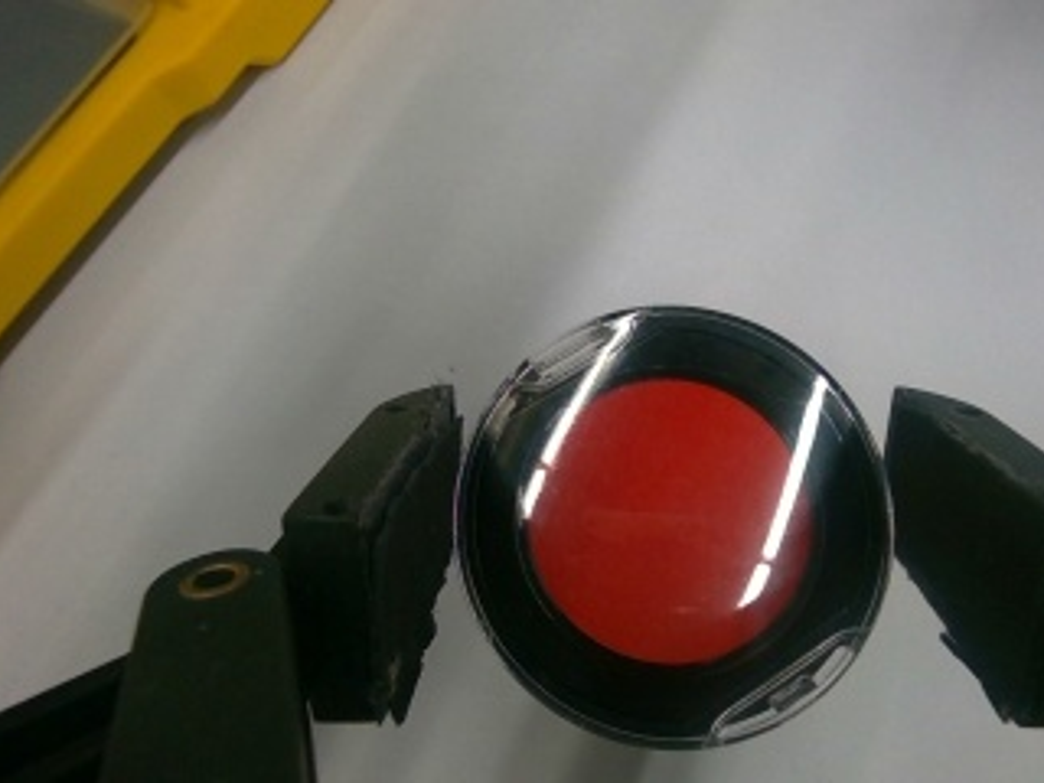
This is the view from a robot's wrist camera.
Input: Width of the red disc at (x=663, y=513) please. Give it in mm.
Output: Around 34 mm.
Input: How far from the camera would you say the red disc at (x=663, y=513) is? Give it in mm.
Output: Around 84 mm.
